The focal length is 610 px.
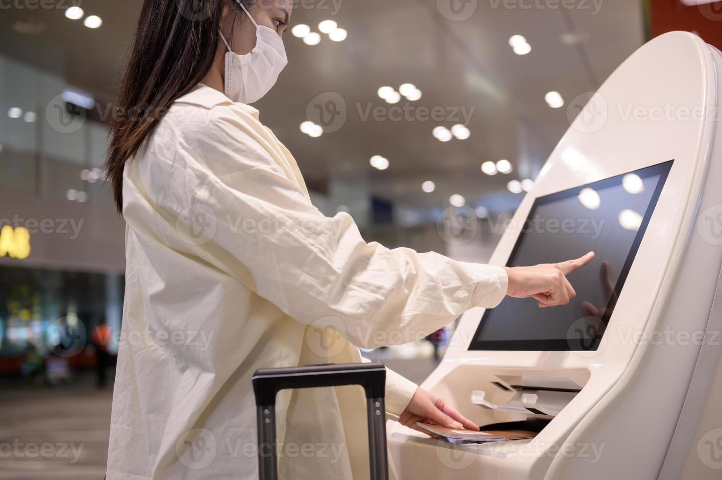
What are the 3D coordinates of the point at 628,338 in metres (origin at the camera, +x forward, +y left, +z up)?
(1.08, -0.48, -0.17)

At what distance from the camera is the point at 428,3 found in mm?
4934

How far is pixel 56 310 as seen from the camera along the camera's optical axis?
1730 cm

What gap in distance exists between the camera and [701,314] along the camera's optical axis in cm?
108

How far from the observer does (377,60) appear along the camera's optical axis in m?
6.02

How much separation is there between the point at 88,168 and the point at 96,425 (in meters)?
3.55

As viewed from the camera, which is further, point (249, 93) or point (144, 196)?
point (249, 93)

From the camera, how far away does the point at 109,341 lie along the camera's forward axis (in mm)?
15594

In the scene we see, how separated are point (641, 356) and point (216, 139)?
797mm

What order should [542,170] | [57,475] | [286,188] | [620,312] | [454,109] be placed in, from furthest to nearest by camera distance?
[454,109]
[57,475]
[542,170]
[620,312]
[286,188]

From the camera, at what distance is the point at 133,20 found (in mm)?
5082

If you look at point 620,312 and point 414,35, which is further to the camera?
point 414,35

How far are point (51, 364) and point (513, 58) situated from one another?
15830mm

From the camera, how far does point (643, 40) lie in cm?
576

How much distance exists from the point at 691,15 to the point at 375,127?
5567mm

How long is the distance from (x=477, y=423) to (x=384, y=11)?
4.23 meters

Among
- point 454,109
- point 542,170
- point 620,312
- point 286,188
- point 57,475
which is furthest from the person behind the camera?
point 454,109

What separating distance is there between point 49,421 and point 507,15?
7.80 meters

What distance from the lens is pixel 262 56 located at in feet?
3.98

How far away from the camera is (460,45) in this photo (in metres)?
5.79

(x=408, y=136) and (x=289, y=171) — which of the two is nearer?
(x=289, y=171)

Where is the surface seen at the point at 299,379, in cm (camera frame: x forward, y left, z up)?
(77, 8, -18)

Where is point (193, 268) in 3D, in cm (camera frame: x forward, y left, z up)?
(94, 26, -4)
